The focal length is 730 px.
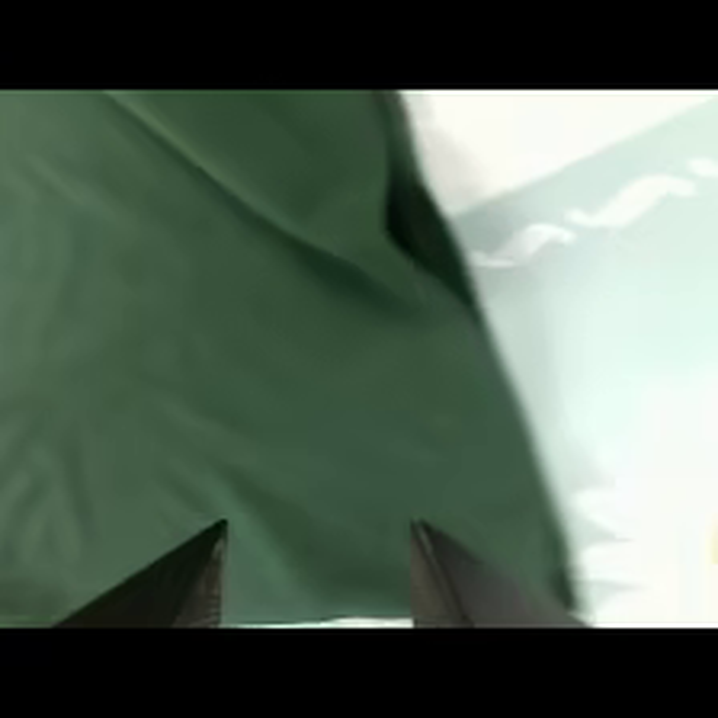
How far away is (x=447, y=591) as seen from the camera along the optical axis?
0.160m

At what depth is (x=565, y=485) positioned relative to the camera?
252mm

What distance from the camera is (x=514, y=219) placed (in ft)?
0.794

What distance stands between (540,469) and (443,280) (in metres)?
0.075

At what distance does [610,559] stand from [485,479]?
0.049 meters

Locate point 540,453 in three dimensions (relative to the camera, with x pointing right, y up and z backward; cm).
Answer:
(8.0, -1.9, -25.6)

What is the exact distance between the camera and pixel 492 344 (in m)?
0.256

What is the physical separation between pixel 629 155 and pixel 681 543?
121 mm

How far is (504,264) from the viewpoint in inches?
9.73

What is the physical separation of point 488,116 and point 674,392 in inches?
4.16

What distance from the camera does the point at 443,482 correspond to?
0.917 feet

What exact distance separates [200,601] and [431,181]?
16.7 centimetres

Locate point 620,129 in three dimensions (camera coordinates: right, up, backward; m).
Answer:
(0.091, 0.080, -0.217)

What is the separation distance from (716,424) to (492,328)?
2.95 inches

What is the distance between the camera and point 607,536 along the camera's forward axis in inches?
9.74

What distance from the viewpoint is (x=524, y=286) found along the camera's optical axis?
0.804ft

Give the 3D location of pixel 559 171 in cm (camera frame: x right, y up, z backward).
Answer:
(7.7, 7.1, -23.0)

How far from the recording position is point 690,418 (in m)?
0.224
